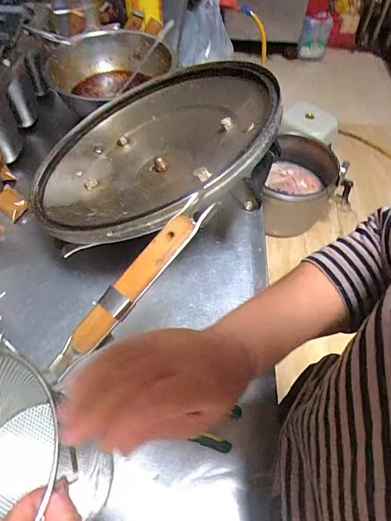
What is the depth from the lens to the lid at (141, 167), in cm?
53.1
